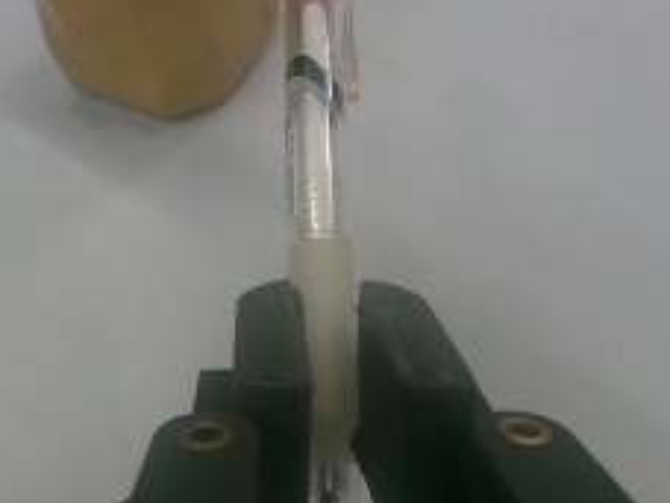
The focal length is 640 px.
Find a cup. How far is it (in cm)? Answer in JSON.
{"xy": [154, 48], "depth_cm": 19.2}
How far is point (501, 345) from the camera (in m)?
0.173
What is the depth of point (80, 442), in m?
0.169
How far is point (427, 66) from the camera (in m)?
0.222
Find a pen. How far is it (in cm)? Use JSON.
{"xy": [315, 151], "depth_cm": 10.6}
